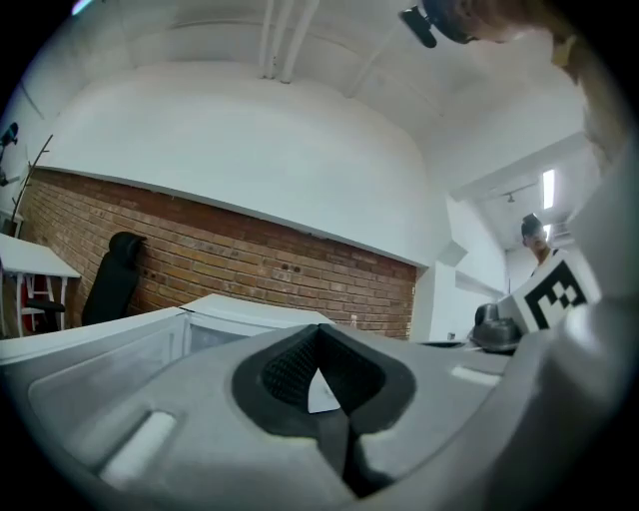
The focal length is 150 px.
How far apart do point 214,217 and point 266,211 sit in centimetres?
32.5

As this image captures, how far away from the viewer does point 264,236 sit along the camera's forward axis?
82.3cm

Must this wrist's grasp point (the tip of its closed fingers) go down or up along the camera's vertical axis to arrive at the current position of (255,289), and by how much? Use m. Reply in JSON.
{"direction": "down", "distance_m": 0.141}

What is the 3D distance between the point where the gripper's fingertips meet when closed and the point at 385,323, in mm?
1156

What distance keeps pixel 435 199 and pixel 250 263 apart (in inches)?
64.93

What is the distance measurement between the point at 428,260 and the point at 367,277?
2.012 feet

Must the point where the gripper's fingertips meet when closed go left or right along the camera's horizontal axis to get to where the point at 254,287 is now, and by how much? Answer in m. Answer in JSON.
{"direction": "left", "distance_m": 0.360}

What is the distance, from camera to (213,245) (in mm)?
717

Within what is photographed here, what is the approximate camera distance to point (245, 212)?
72.7cm

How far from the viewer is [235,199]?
667mm

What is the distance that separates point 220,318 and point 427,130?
2.680 m

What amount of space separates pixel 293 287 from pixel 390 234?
750 mm

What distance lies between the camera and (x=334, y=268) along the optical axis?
95.0 centimetres

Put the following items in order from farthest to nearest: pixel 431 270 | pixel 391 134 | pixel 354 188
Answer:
pixel 391 134 > pixel 431 270 > pixel 354 188

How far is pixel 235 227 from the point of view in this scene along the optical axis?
2.530 ft

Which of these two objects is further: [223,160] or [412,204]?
[412,204]

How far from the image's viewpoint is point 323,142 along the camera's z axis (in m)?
0.915

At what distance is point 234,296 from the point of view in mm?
720

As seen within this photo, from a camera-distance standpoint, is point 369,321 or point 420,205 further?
point 420,205

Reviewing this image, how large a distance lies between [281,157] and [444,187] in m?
1.518

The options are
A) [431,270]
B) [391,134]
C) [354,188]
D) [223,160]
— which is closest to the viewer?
[223,160]

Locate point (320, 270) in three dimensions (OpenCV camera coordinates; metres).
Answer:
(0.010, 0.104, 0.915)

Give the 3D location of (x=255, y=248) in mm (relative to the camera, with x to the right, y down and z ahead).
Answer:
(-356, -33, 797)

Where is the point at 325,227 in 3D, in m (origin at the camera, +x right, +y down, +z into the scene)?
(0.037, -0.149, 0.820)

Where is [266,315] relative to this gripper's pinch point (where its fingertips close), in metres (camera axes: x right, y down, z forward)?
(-0.160, 0.124, 0.290)

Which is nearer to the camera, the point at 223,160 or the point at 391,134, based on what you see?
the point at 223,160

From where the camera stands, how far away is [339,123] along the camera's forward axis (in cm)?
101.4
